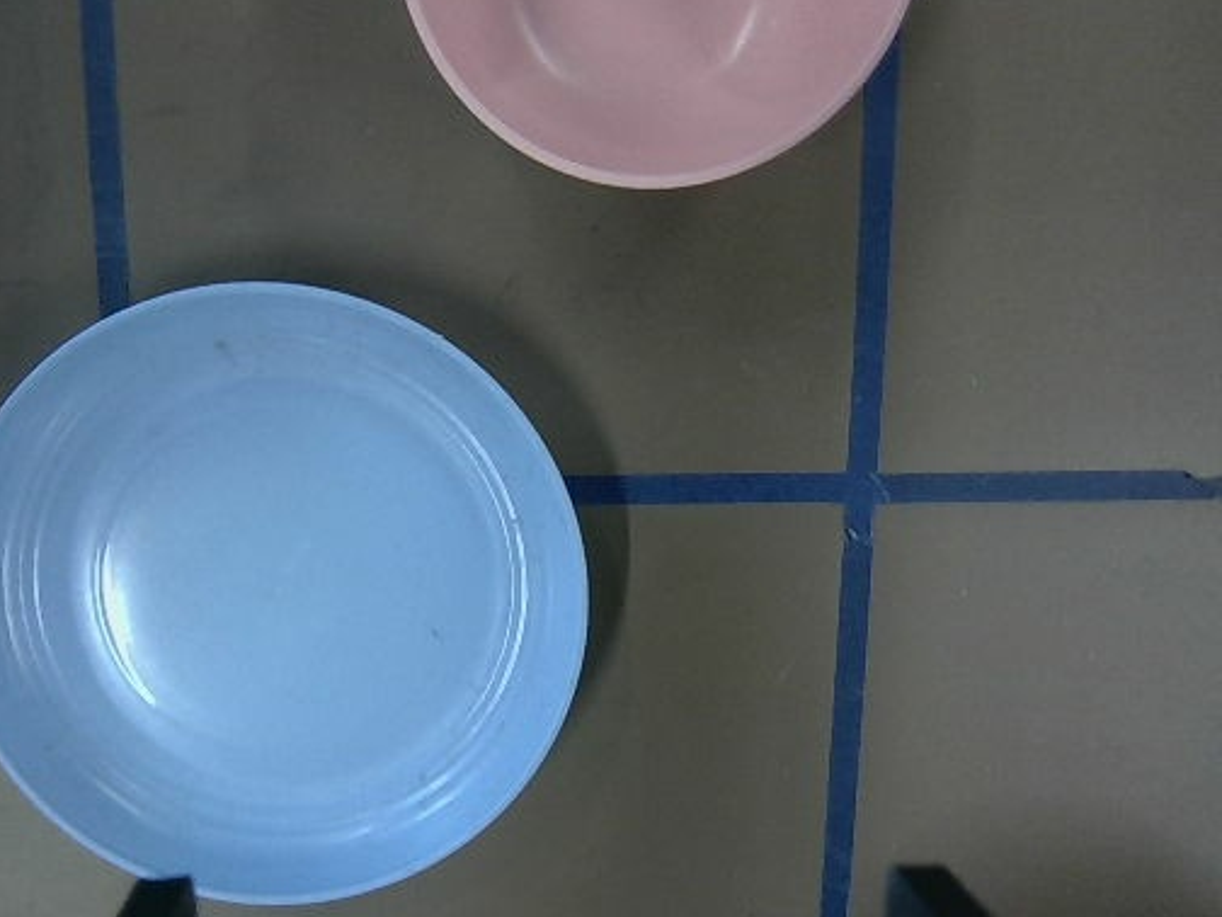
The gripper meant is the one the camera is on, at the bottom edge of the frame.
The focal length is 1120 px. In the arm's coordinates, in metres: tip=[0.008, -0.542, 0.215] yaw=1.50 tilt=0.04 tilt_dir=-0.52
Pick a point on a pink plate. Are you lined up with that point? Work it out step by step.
Pink plate: pixel (643, 47)
Going straight down, the gripper lands at: (502, 584)
Offset right in the image ≈ 0.043 m
Offset up in the image ≈ 0.165 m
Image right, in the arm's axes = (cos(yaw), sin(yaw)) = (cos(1.50), sin(1.50)) = (0.071, 0.997)
Image up, in the arm's axes = (-sin(yaw), cos(yaw)) = (-0.997, 0.071)
Move = offset right × image right + offset up × image up = 0.043 × (0.071, 0.997) + 0.165 × (-0.997, 0.071) = (-0.161, 0.055) m
Goal = tip + move = (0.008, -0.542) + (-0.161, 0.055) = (-0.153, -0.487) m
Distance to move = √((-0.161)² + 0.055²) = 0.170 m
Lined up (within 0.02 m)? 0.170 ≥ 0.02, so no
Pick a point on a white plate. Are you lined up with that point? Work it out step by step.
White plate: pixel (265, 568)
Going straight down, the gripper lands at: (502, 584)
Offset right in the image ≈ -0.078 m
Offset up in the image ≈ 0.006 m
Image right, in the arm's axes = (cos(yaw), sin(yaw)) = (cos(1.50), sin(1.50)) = (0.071, 0.997)
Image up, in the arm's axes = (-sin(yaw), cos(yaw)) = (-0.997, 0.071)
Move = offset right × image right + offset up × image up = -0.078 × (0.071, 0.997) + 0.006 × (-0.997, 0.071) = (-0.012, -0.077) m
Goal = tip + move = (0.008, -0.542) + (-0.012, -0.077) = (-0.004, -0.619) m
Distance to move = √((-0.012)² + (-0.077)²) = 0.078 m
Lined up (within 0.02 m)? 0.078 ≥ 0.02, so no
